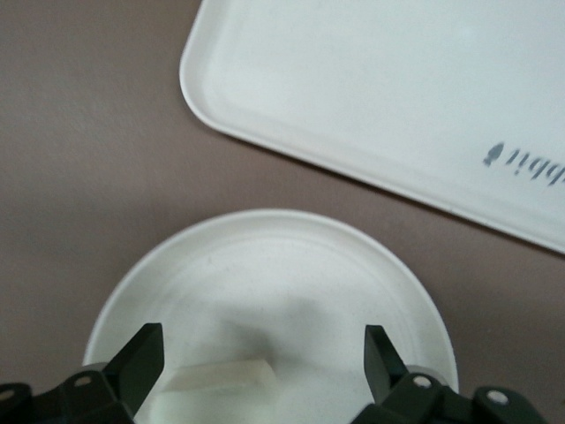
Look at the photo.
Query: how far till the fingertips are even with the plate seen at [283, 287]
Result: 3.7 cm
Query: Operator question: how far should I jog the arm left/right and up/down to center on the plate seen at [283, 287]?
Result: right by 0.9 cm, up by 1.7 cm
